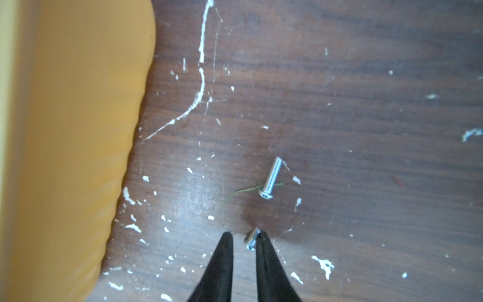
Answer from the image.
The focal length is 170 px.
Input: How far does the screw near 264,192 lie from the point of view of this shot? Reply in plain English.
Output: The distance between the camera and the screw near 264,192 comes out to 98 mm.
Input: How far to the left or right of where the gripper is pointing is the screw near 264,192? Reply in plain English.
Output: The side offset from the fingertips to the screw near 264,192 works out to 13 mm to the right.
Input: How should the TCP move vertically in its camera image, up or down, to point straight at the screw near 264,192? Reply in plain English.
Output: To be aimed dead at the screw near 264,192, I should move in my camera view up.
